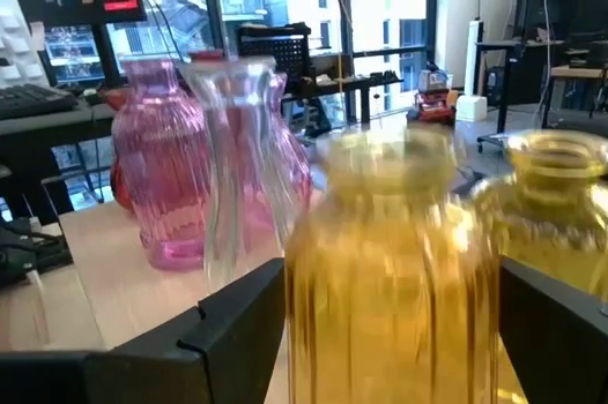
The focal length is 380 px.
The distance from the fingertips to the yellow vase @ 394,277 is 0.029 metres.
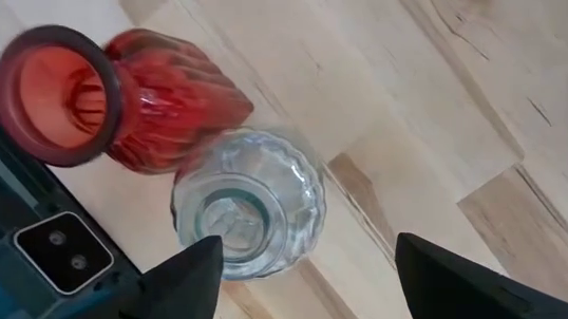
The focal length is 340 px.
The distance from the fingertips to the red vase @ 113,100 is 0.072 metres.
